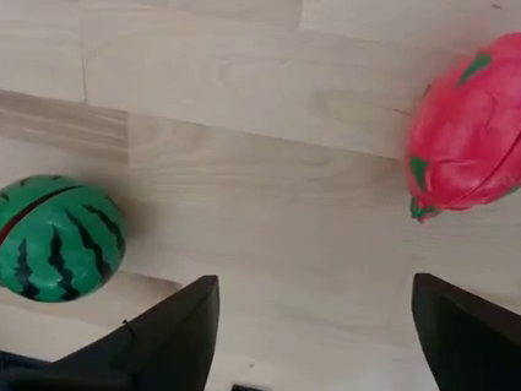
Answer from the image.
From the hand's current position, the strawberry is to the right.
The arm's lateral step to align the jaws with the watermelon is 105 millimetres to the left.
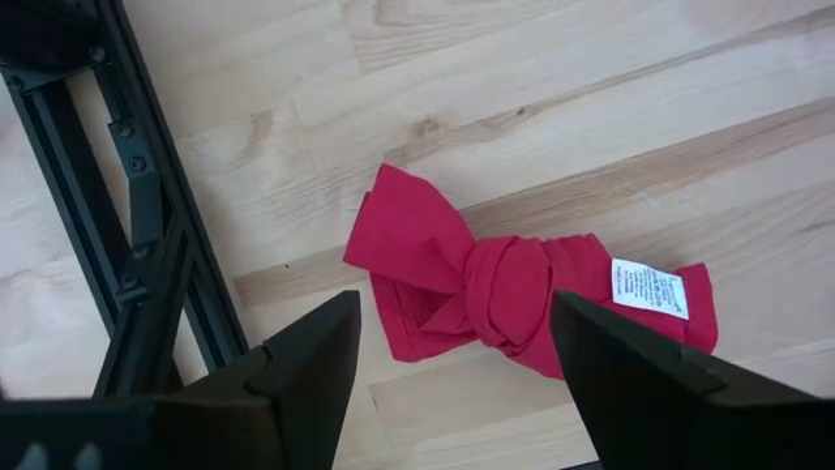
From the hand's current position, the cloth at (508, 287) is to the right.
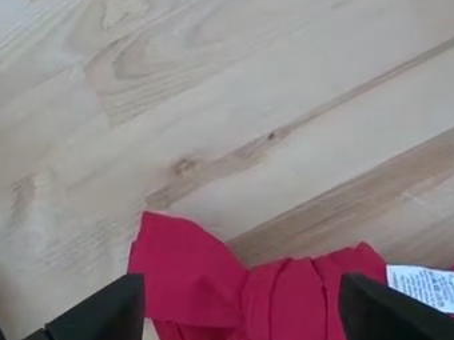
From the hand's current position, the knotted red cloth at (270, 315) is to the right.
